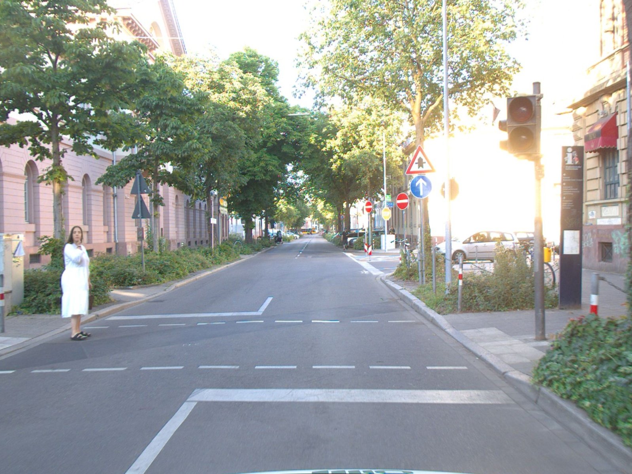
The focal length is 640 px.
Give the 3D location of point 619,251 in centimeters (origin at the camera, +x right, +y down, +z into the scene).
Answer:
(848, 38, 1766)

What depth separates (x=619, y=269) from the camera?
17706 mm

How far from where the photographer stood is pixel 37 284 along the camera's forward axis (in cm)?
1372

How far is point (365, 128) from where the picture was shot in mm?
48079

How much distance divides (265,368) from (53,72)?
12.3 metres

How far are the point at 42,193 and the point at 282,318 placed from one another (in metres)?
18.8

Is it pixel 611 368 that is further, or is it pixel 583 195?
pixel 583 195

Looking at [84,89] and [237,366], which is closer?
[237,366]

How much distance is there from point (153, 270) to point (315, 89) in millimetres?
8278

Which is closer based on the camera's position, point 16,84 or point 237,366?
point 237,366

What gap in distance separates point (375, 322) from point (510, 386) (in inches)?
190

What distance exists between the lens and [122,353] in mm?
8719

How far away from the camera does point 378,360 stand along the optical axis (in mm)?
7951

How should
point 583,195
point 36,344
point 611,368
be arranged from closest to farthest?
point 611,368
point 36,344
point 583,195

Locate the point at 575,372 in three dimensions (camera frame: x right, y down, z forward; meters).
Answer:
(2.33, 1.16, 5.69)

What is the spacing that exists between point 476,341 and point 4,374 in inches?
238

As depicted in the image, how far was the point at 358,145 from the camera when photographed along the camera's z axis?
51717mm

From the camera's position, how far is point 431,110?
72.2 feet

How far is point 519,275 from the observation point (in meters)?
12.2

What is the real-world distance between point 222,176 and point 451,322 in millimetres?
24239

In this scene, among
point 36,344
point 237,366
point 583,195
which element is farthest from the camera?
point 583,195

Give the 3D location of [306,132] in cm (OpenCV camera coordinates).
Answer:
(-74, -778, 4986)

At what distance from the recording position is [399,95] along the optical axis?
2191 cm
